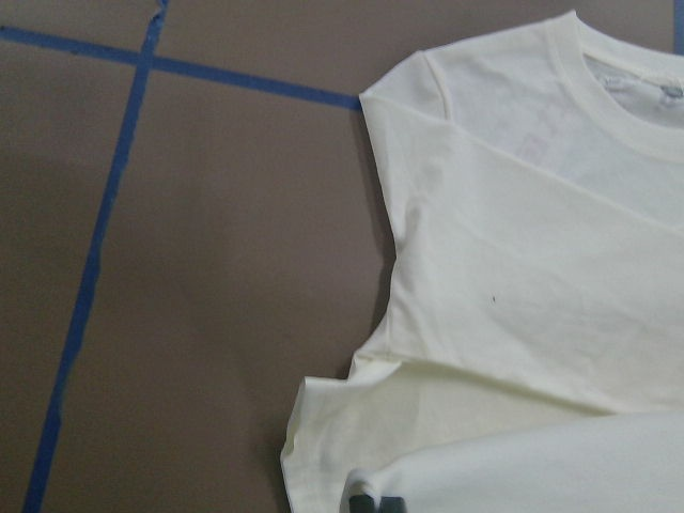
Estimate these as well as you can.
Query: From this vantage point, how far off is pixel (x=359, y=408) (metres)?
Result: 0.267 m
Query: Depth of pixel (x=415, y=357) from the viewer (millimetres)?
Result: 272 mm
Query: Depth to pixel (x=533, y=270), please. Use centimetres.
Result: 29.3 cm
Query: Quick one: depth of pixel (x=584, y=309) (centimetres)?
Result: 29.0 cm
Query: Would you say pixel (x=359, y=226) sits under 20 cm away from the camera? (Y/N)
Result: N
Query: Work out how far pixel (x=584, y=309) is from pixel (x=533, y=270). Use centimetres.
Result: 3.6 cm
